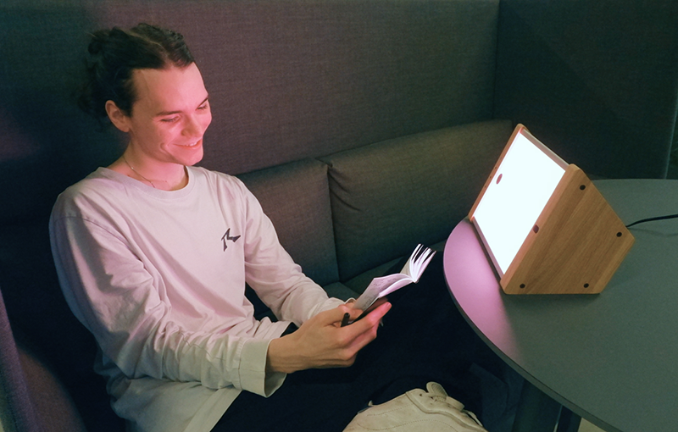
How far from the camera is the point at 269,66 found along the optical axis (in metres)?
1.45

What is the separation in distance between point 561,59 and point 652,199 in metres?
0.90

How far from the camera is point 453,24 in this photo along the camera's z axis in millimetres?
1952

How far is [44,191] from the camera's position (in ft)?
3.61

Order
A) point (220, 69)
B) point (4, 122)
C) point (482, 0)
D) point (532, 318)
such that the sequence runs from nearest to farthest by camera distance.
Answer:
point (532, 318) → point (4, 122) → point (220, 69) → point (482, 0)

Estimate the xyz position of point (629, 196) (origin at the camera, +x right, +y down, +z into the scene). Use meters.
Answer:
(0.81, -0.06, 1.32)

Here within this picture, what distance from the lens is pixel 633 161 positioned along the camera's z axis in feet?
6.16

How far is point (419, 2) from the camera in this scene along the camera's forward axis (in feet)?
5.93

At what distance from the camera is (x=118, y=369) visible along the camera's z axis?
0.99m

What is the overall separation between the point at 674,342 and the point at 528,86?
1.58 m

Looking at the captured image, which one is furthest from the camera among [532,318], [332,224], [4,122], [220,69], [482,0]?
[482,0]

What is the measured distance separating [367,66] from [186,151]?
3.00 ft

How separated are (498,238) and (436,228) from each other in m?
0.76

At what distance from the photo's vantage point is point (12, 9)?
1.02 m

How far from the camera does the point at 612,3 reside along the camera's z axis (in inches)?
69.8

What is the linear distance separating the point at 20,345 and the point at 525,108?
2031 mm

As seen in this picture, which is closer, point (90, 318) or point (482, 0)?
point (90, 318)

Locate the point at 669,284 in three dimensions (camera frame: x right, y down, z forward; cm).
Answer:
(63, 13, 89)

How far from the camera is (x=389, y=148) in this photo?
1.70 meters

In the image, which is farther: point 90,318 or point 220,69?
point 220,69

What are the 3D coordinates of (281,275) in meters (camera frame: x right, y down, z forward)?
(-0.15, 0.16, 1.24)

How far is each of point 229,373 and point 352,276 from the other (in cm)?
80
